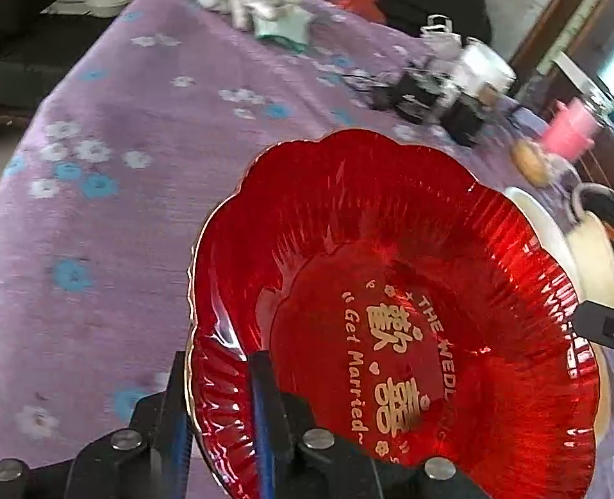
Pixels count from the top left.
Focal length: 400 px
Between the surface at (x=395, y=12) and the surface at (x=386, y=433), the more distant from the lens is the surface at (x=395, y=12).
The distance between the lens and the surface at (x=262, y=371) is 10.4 cm.
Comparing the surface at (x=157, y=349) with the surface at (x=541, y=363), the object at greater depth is the surface at (x=157, y=349).
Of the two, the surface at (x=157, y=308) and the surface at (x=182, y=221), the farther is the surface at (x=182, y=221).
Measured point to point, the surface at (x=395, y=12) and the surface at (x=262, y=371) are 159.5 cm apart.
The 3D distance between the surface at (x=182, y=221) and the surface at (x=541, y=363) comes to 24.7 cm.
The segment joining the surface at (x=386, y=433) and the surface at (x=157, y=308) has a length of 15.1 cm.
